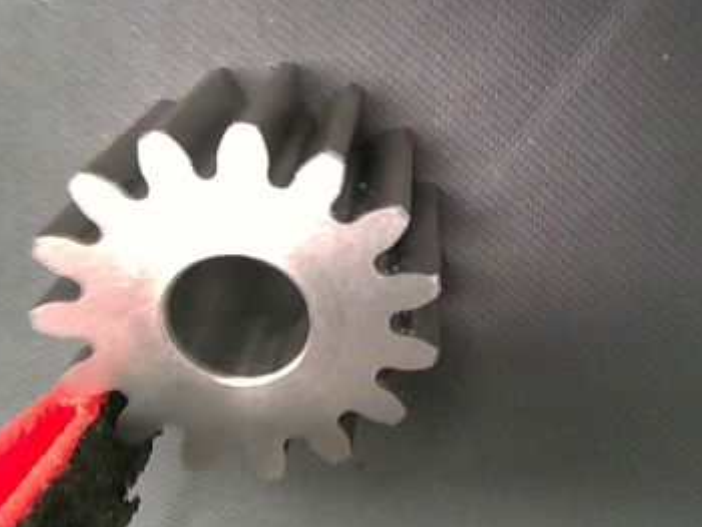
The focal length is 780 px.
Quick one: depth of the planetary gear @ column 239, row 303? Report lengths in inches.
Looks like 3.7 in.

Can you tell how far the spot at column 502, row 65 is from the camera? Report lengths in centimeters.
Somewhere near 9.0 cm.

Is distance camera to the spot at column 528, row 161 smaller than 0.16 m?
yes

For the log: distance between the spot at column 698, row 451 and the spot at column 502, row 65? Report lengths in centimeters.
It comes to 6.7 cm.

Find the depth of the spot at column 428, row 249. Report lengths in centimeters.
8.2 cm from the camera.

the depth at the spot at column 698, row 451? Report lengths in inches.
About 4.5 in.

